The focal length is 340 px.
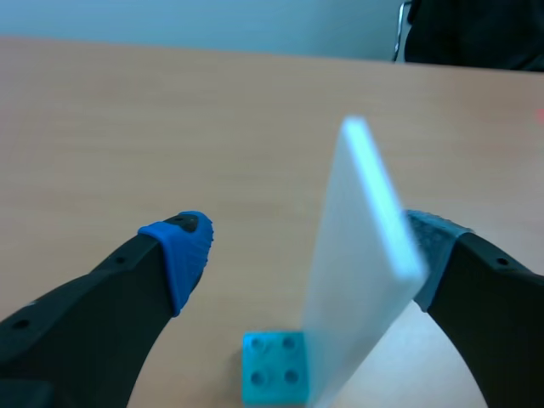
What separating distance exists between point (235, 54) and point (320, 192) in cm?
25.3

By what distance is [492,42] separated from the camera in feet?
1.97

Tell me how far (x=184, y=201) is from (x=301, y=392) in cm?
16.1

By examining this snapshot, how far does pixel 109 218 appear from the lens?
24.6 centimetres

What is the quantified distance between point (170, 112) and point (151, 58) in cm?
12.4

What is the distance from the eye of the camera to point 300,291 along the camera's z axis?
0.707 ft

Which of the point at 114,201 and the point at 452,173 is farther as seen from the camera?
the point at 452,173

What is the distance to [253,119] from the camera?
335 millimetres

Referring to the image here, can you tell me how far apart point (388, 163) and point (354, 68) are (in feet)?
0.58

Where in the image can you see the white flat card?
(357, 254)

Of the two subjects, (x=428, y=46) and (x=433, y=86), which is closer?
(x=433, y=86)

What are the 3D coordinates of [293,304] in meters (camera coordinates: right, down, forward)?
(0.012, 0.059, 0.210)

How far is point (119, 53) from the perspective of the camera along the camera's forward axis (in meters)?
0.41

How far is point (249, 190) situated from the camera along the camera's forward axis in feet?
0.89

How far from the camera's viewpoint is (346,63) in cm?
42.4

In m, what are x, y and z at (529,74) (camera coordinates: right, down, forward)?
(0.330, -0.177, 0.429)

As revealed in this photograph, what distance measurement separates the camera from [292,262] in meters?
0.23

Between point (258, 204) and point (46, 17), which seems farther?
point (46, 17)
